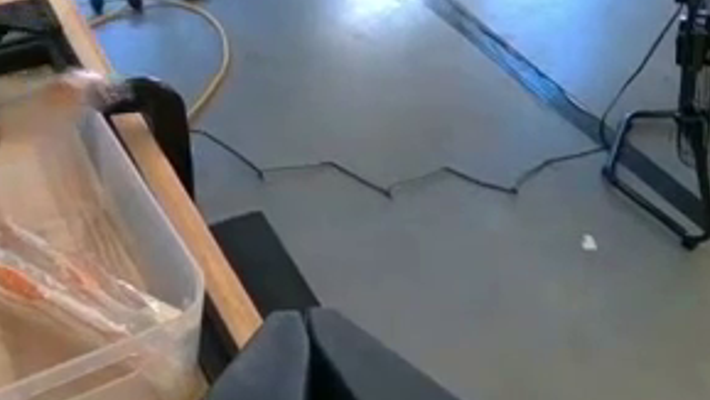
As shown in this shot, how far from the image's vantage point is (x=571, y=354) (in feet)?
5.070

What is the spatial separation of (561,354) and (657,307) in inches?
9.63

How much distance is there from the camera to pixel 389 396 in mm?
78

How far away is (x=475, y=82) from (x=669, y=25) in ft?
2.272

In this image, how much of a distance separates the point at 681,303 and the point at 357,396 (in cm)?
172.1

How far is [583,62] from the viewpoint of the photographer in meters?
2.302

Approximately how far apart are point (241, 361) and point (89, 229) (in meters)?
0.433

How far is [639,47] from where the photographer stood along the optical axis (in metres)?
2.389

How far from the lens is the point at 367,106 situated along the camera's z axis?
2081 mm

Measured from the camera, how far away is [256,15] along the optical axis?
2.386m

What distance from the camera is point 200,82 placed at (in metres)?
2.099

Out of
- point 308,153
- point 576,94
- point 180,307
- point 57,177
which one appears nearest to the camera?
point 180,307

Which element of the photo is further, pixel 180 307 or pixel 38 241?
pixel 38 241

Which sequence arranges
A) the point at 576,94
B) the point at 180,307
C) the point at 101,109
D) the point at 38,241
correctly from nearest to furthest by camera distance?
the point at 180,307 → the point at 38,241 → the point at 101,109 → the point at 576,94

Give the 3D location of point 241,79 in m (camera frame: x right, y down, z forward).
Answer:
(-0.308, -0.325, 2.125)

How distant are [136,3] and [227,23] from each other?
0.970ft

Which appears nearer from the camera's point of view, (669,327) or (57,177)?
(57,177)

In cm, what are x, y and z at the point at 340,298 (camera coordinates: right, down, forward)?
(-3.4, 19.4, 158.9)

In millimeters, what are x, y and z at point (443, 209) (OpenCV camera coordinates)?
(187, 21, 1808)

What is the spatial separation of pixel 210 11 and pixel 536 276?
1297mm

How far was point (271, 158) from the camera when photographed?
6.194 feet

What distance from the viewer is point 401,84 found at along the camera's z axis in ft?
7.085

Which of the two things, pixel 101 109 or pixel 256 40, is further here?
pixel 256 40
